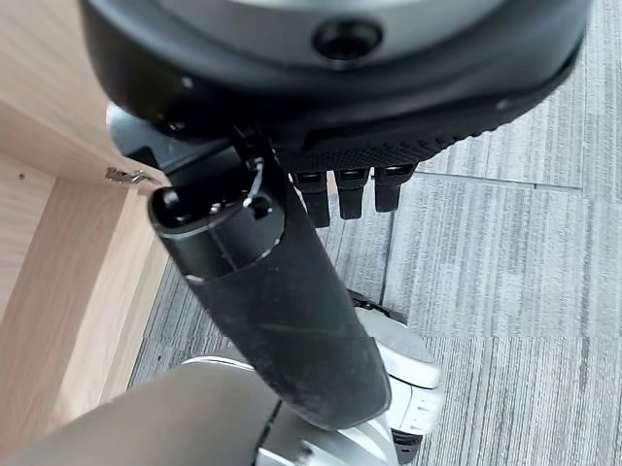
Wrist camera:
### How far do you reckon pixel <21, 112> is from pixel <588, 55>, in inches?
They're about 35.2 inches apart.

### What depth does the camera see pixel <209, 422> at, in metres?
Its depth is about 0.125 metres.

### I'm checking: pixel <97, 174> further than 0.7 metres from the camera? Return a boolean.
false

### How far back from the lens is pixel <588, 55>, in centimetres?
Close to 53.5 centimetres.

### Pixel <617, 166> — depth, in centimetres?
Roughly 48.7 centimetres from the viewpoint.

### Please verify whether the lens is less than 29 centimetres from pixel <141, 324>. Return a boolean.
false

